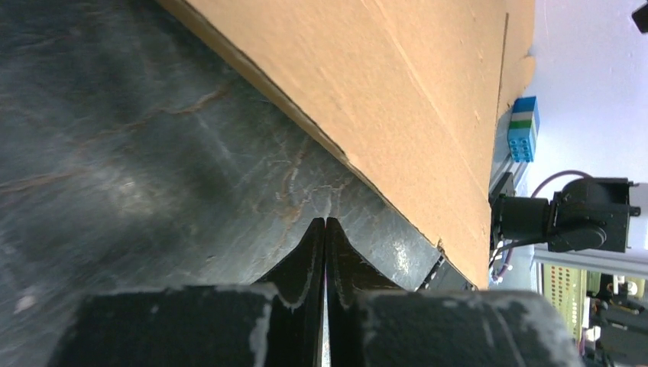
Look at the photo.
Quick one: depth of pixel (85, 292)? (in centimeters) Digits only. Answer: 10.7
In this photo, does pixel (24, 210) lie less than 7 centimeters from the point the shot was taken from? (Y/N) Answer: N
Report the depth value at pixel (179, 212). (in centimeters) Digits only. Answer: 12.9
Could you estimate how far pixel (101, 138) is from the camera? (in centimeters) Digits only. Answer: 10.8
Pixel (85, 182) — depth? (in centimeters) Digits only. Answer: 10.6
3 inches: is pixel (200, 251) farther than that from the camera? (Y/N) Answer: Y
